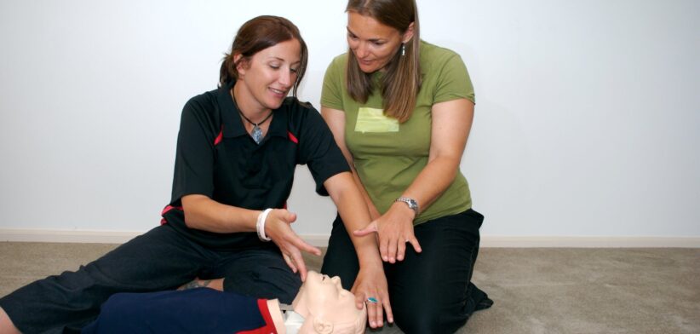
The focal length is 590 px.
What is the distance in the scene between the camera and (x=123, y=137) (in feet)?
8.95

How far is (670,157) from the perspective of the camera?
3047mm

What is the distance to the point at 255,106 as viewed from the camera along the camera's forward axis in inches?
69.2

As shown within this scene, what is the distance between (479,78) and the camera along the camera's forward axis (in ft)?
9.33

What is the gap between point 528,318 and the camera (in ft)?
6.67

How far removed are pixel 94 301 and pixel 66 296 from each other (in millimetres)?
67

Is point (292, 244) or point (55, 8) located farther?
point (55, 8)

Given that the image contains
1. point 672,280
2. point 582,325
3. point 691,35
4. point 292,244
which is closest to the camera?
point 292,244

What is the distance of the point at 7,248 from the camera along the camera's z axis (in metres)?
2.64

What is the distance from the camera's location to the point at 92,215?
2777 millimetres

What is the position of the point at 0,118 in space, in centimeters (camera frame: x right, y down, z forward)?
(-157, -22, 268)

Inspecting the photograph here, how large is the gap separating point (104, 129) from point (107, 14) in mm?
516

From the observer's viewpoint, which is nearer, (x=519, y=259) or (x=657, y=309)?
(x=657, y=309)

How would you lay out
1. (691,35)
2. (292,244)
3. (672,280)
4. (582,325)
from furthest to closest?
1. (691,35)
2. (672,280)
3. (582,325)
4. (292,244)

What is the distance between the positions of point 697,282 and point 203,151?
2.11 meters

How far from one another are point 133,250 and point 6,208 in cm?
151

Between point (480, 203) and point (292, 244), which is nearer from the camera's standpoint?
point (292, 244)

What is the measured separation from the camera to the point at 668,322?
2.02 meters

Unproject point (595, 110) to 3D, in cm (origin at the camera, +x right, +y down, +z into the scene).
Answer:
(122, -28, 296)

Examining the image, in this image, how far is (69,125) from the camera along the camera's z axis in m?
2.70

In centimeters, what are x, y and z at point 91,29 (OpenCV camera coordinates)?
(-114, -61, 263)

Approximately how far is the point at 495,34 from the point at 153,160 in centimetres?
171

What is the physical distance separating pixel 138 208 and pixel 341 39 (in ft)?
4.04
